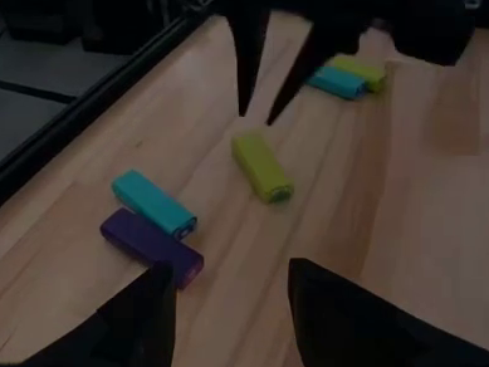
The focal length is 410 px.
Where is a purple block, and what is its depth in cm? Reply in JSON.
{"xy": [131, 231], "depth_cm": 28.1}
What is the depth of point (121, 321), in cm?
7.0
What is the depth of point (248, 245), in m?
0.28
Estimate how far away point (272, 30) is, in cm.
52.9
